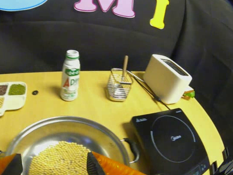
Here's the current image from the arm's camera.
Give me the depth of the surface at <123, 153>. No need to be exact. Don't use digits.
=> Three hundred eight millimetres
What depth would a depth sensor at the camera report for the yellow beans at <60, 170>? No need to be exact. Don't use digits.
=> Two hundred sixty-five millimetres
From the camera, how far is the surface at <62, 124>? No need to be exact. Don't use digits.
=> Three hundred twenty-eight millimetres
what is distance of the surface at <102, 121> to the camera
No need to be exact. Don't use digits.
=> Four hundred fifty-one millimetres
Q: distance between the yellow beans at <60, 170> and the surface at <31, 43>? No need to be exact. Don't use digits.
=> Five hundred ninety-two millimetres
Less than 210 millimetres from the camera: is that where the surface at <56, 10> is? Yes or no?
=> No
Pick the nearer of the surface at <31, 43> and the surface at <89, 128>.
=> The surface at <89, 128>
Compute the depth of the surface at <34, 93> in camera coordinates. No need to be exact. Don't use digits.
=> Four hundred sixty-five millimetres
